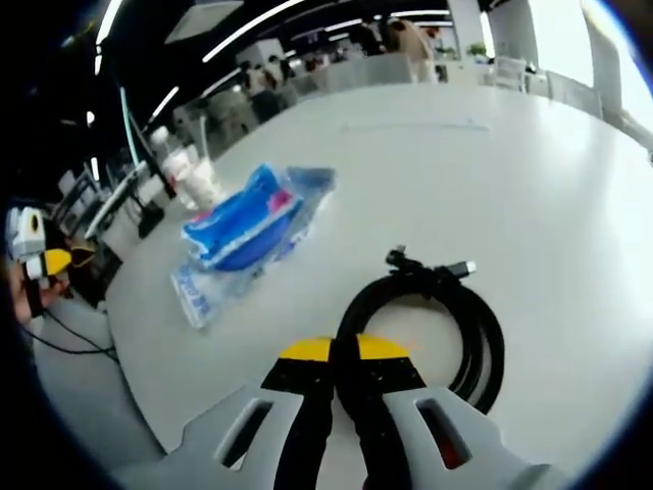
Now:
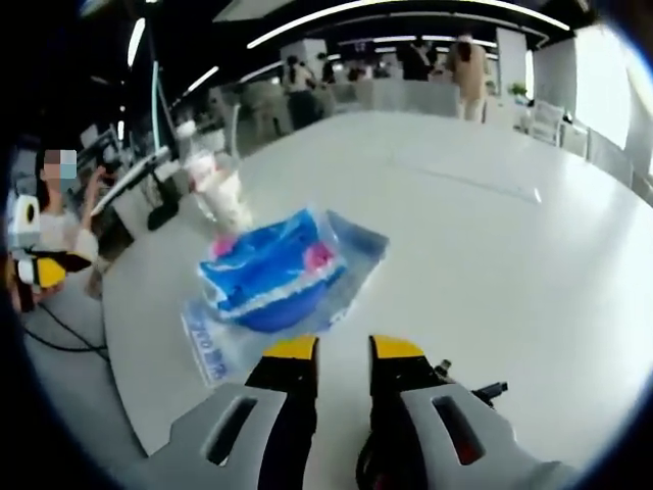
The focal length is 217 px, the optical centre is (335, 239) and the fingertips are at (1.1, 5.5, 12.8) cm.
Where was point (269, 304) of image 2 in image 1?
[242, 245]
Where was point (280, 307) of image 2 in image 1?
[251, 245]
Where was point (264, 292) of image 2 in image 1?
[238, 237]
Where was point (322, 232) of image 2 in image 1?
[281, 181]
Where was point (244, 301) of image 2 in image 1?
[221, 248]
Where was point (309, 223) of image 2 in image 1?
[268, 174]
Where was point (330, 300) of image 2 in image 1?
[292, 228]
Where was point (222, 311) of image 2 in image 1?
[205, 261]
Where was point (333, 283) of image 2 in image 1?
[294, 216]
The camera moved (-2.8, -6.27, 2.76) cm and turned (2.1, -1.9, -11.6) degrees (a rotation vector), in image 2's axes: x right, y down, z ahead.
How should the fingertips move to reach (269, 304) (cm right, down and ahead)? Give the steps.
Same point in image 1: (242, 245)
Lens distortion: too large to triangulate
Depth ≈ 17.8 cm
Right of the camera ≈ -5.8 cm
Down from the camera ≈ 5.7 cm
Offset = (right, down, depth) - fingertips = (-5.8, 5.7, 17.8) - (1.1, 5.5, 12.8) = (-6.9, 0.2, 5.0) cm
Between the fingers? no
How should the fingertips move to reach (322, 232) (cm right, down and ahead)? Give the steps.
Same point in image 1: (281, 181)
Lens distortion: small
Corrected for the turn = (281, 181) rotated by (-2.1, 1.9, 11.6) degrees = (301, 181)
Disparity in y = 181 - 232 = -51 px
Pixels from centre = 181 - 239 = -58 px
Depth = (focal length * move down - pixels from centre * move ahead) / disparity = (217 * (-6.27) - (-58) * 2.76) / (-51) = (-1360.59 - (-160.08)) / (-51) = -1200.51 / (-51) = 23.5 cm
Right of the camera = (x - centre x) * depth / focal length = (322 - 335) * 23.5 / 217 = -1.4 cm
Down from the camera = (y - centre y) * depth / focal length = (232 - 239) * 23.5 / 217 = -0.8 cm
Offset = (right, down, depth) - fingertips = (-1.4, -0.8, 23.5) - (1.1, 5.5, 12.8) = (-2.5, -6.3, 10.7) cm
Between the fingers? no
